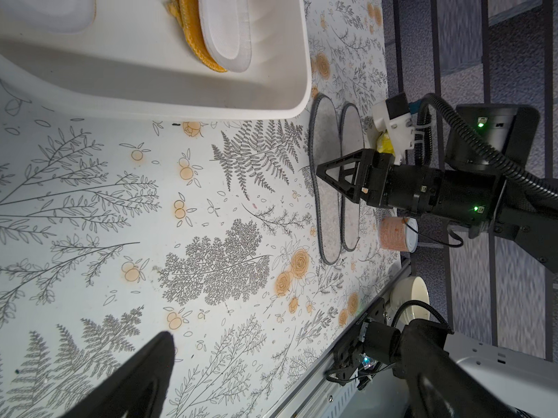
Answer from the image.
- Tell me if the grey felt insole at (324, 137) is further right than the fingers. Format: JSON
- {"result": true}
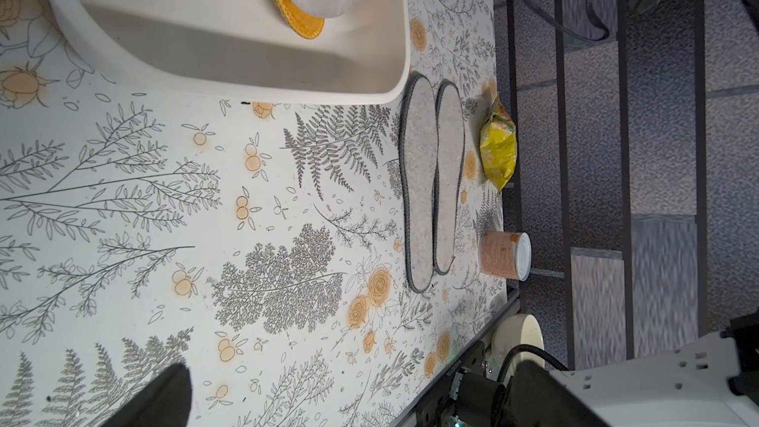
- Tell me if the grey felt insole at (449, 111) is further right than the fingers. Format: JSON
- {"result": true}
